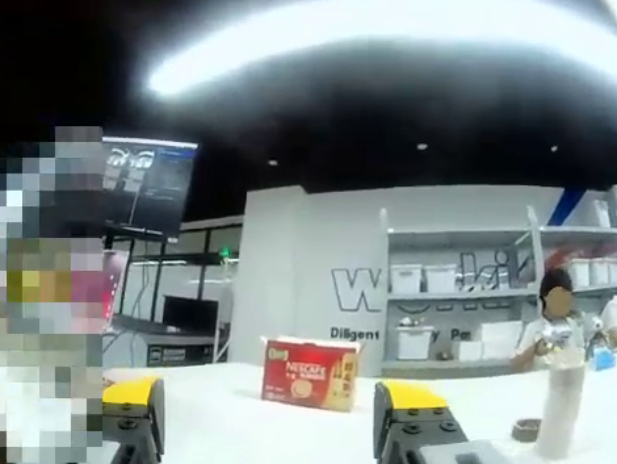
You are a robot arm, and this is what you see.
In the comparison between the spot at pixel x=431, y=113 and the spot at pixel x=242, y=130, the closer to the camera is the spot at pixel x=431, y=113.
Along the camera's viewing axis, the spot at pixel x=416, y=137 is 2.43 meters out.
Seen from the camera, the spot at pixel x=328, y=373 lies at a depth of 0.63 meters.
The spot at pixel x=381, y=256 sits 2.95 meters from the camera.
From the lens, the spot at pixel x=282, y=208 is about 3.26 meters away.
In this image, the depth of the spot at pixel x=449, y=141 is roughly 2.39 meters.
